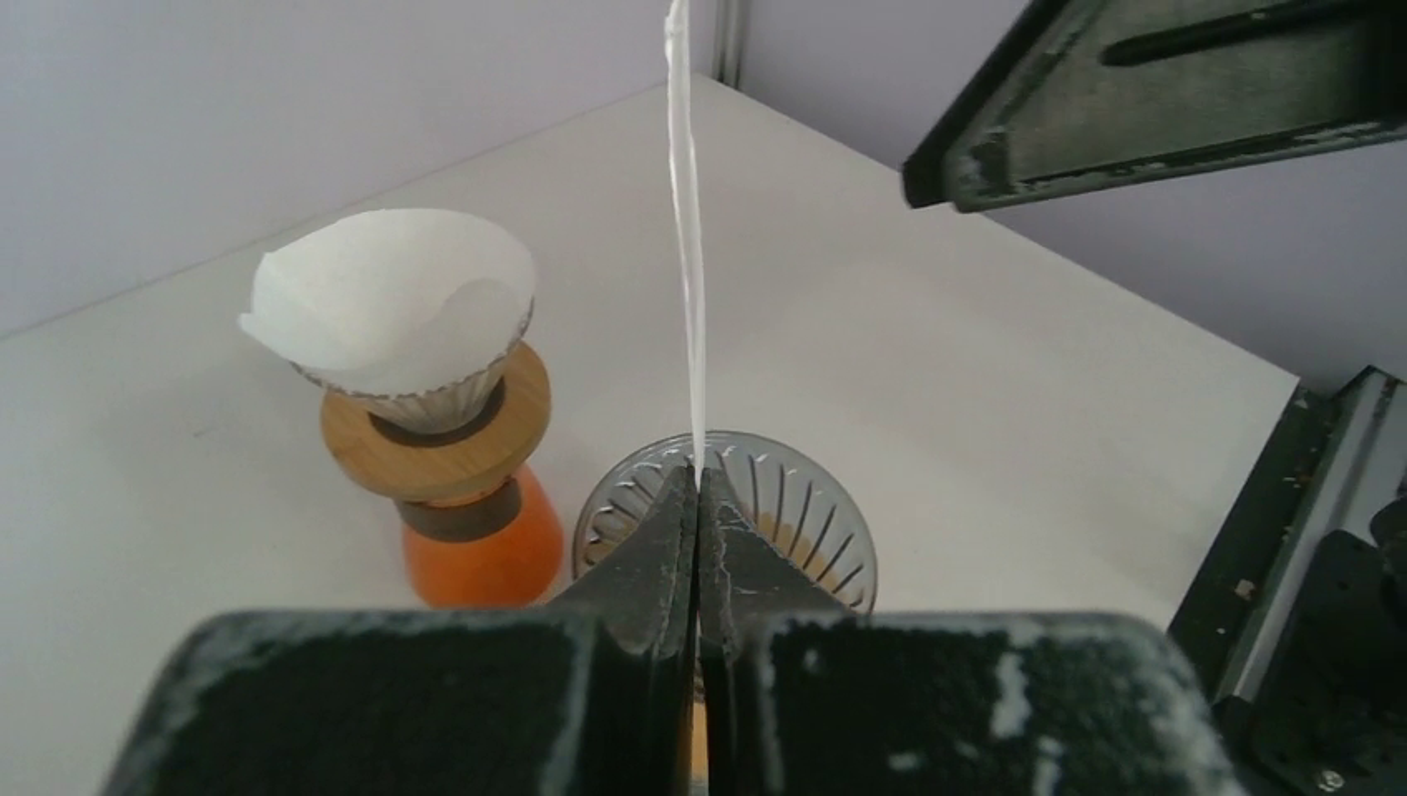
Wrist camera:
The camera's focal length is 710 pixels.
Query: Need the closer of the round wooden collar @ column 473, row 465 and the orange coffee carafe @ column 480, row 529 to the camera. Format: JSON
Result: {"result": "round wooden collar"}
